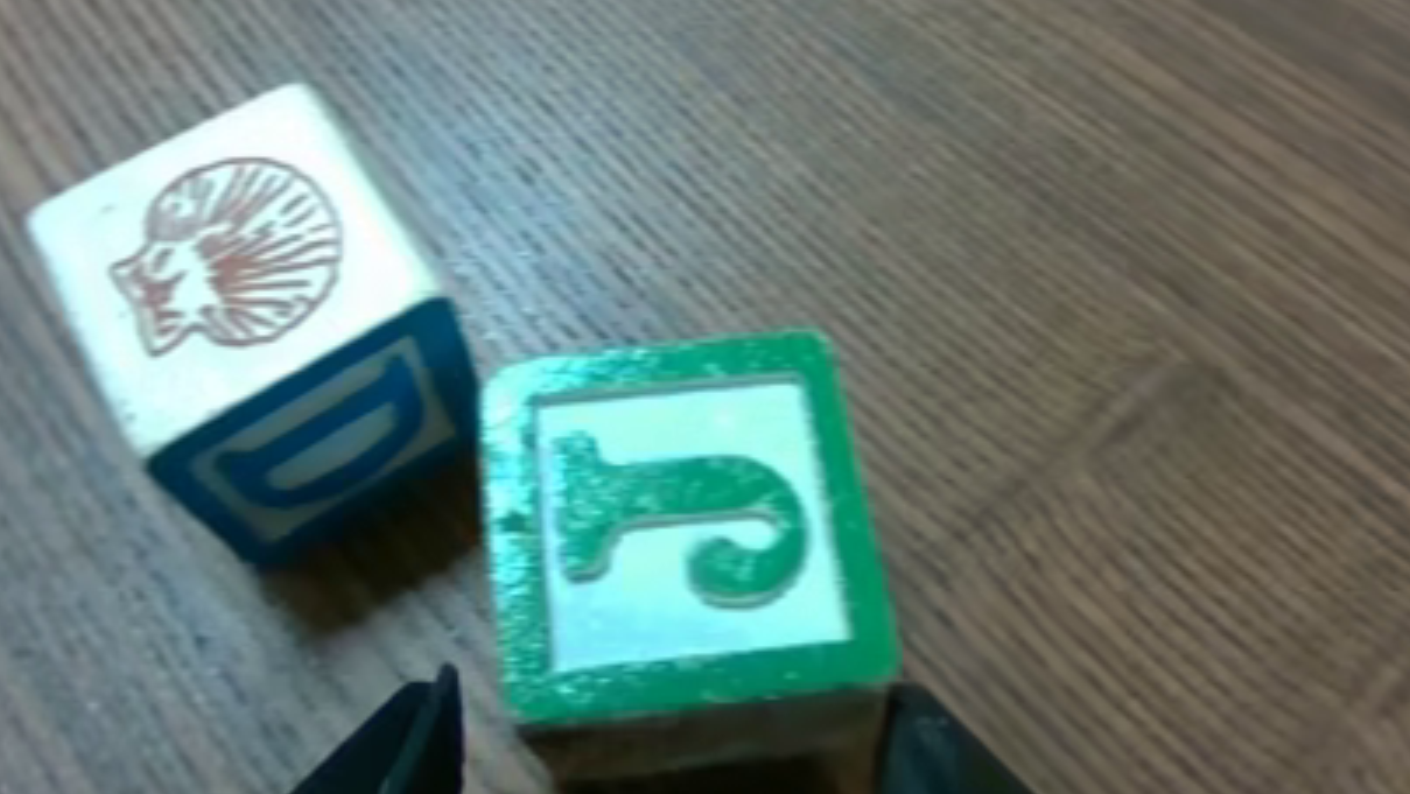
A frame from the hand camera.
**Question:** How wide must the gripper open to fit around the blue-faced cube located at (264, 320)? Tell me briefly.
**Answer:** The blue-faced cube located at (264, 320) is approximately 3.0 cm in width.

